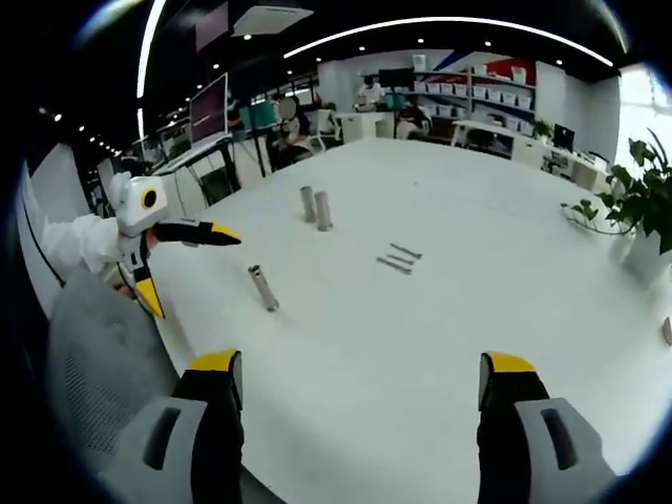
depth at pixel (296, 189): 55.9 centimeters
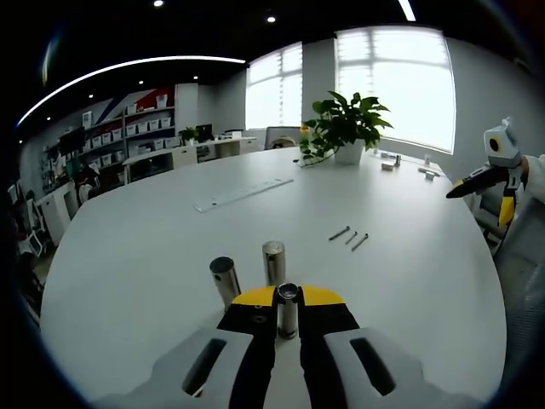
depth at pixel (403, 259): 21.4 centimeters
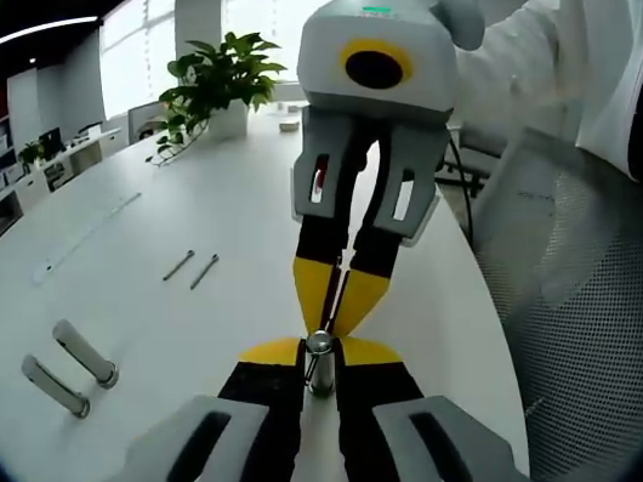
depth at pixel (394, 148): 12.4 centimeters
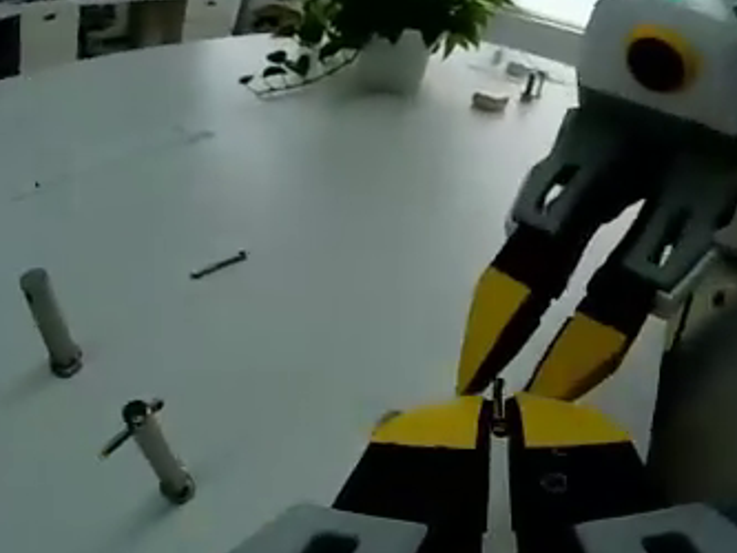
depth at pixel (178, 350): 28.9 centimeters
